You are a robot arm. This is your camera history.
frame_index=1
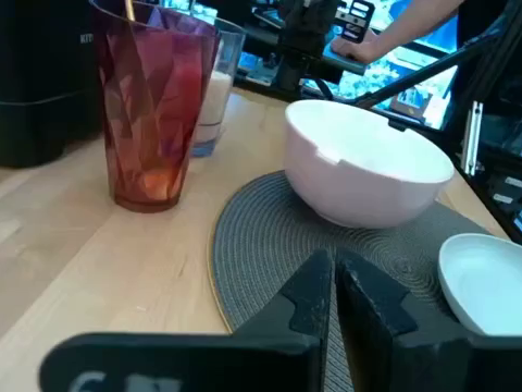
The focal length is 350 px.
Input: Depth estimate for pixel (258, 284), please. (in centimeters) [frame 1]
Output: That's 28.2 cm.
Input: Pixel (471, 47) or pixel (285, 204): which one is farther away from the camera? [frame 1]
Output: Pixel (471, 47) is further away.
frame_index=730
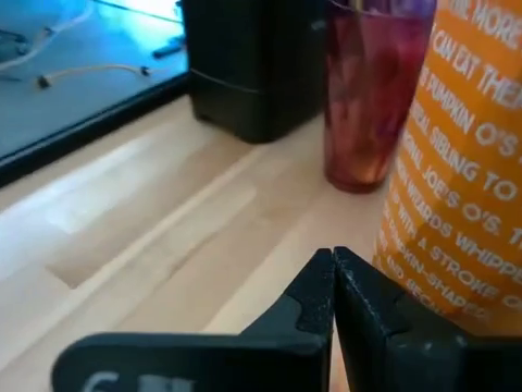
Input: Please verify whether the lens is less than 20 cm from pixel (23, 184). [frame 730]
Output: no
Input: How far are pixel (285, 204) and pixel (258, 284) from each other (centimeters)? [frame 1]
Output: My estimate is 12.9 cm.
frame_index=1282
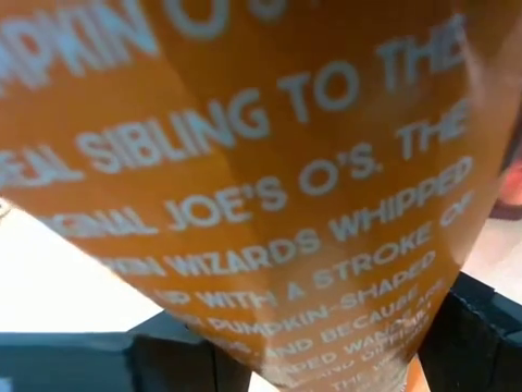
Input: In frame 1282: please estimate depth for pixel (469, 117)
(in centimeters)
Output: Somewhere near 4.3 cm.
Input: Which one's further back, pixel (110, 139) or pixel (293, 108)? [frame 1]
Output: Pixel (293, 108) is deeper.
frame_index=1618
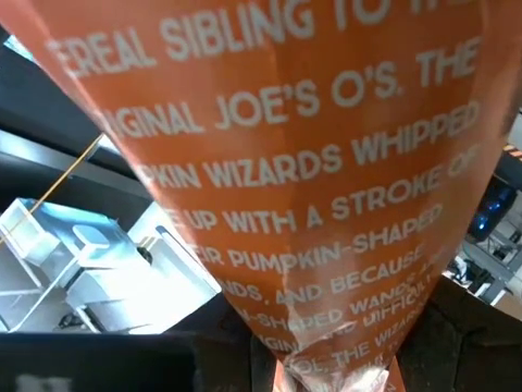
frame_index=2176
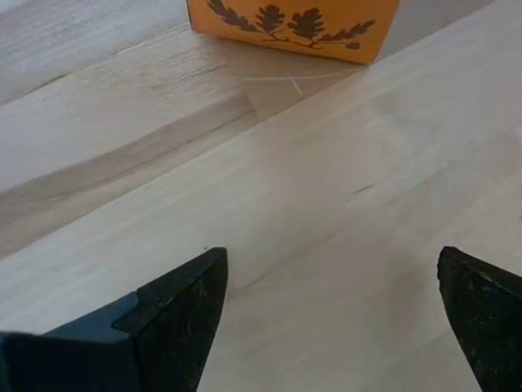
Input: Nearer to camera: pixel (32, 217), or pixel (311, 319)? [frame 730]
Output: Pixel (311, 319) is nearer.
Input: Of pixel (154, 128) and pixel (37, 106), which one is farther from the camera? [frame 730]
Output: Probably pixel (37, 106).
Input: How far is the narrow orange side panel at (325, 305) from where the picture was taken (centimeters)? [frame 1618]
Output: It's roughly 5.6 cm from the lens.
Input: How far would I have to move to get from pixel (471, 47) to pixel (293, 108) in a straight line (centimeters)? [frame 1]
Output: Around 48.8 cm.
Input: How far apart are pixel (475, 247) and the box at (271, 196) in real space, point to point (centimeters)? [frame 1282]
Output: Straight line: 18.4 cm.
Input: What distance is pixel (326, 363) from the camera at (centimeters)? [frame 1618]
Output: Around 6.7 cm.
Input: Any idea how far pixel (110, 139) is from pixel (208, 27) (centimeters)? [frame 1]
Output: Straight line: 12.2 cm.
